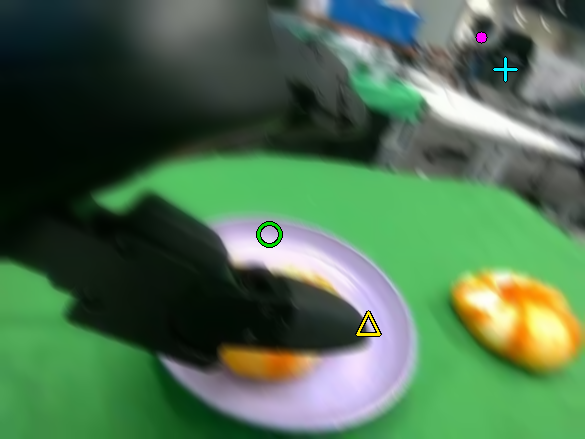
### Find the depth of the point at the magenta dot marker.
430.7cm

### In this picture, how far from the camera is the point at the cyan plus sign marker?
266.8cm

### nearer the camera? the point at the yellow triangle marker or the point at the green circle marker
the point at the yellow triangle marker

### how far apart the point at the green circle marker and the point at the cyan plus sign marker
304.1cm

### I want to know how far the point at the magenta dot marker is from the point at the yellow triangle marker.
511.3cm

